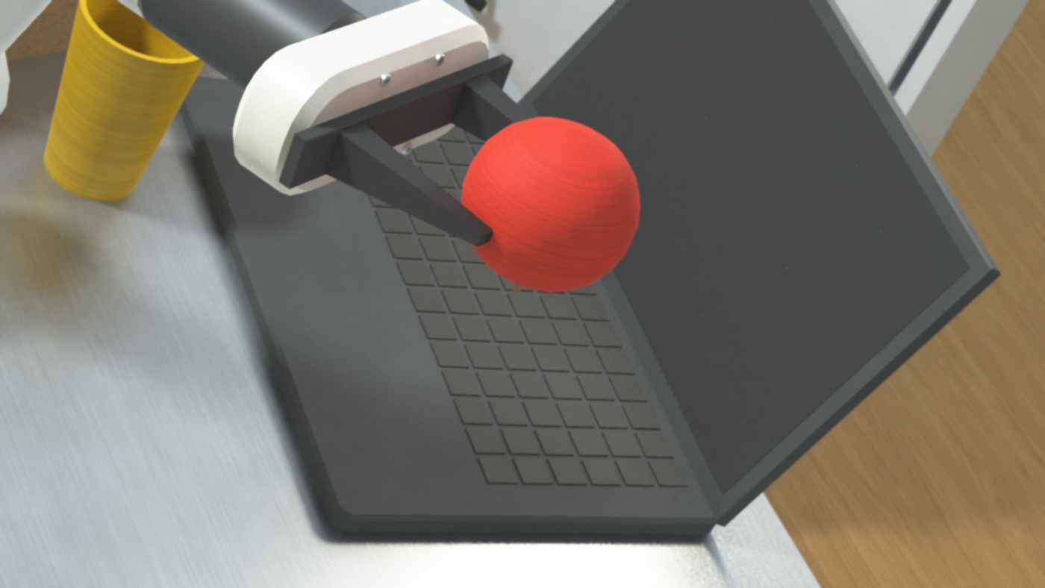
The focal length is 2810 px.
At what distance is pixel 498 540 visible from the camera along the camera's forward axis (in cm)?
131.2

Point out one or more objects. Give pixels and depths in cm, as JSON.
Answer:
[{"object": "laptop", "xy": [645, 360], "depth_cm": 143.0}]

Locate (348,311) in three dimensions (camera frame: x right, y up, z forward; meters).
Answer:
(-0.085, -0.009, 1.372)

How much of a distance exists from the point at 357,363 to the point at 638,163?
0.215 meters

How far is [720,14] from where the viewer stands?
146.4 cm

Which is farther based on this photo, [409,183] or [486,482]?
[486,482]

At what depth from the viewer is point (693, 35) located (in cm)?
147.4

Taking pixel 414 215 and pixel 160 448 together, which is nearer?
pixel 414 215

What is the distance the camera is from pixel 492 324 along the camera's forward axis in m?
1.406

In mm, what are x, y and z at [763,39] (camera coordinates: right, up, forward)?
(123, 130, 1436)

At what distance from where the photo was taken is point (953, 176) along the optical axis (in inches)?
126.30

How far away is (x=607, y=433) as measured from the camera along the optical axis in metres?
1.379

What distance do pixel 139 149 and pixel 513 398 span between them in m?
0.218

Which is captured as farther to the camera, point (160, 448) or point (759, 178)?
point (759, 178)

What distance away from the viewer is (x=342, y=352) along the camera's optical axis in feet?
4.423

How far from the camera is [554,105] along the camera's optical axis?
153.5 centimetres

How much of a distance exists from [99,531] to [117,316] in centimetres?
14.0

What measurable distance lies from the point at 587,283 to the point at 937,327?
0.351 m
